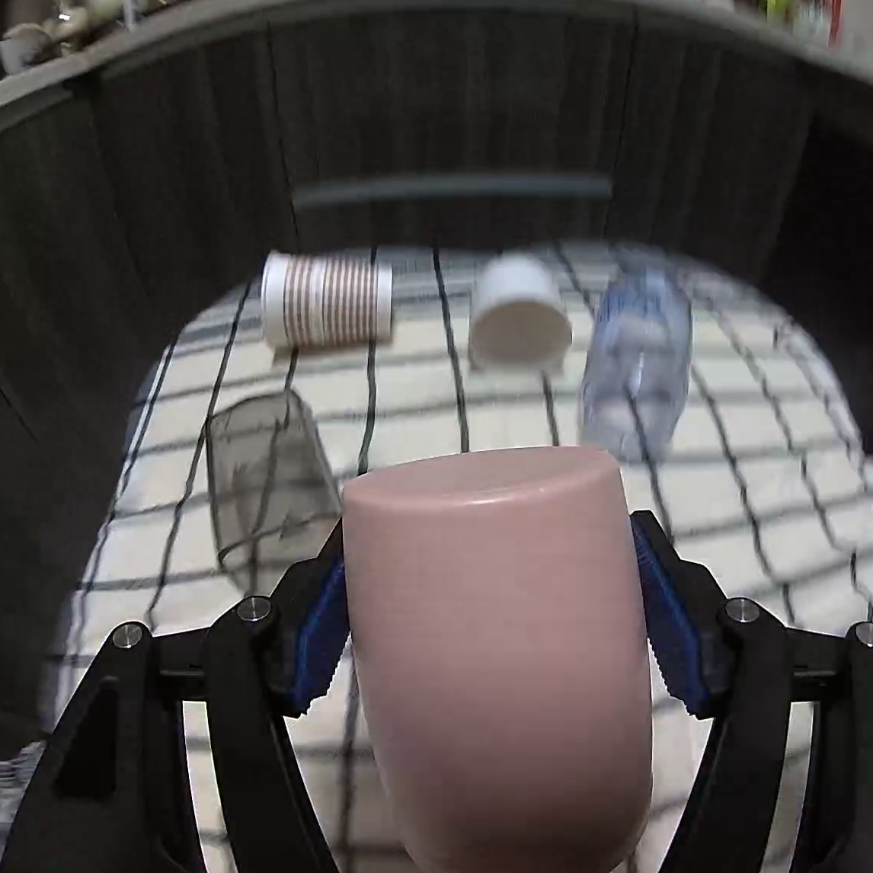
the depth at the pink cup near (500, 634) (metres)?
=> 0.068m, roughly.
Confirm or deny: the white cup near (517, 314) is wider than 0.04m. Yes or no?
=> yes
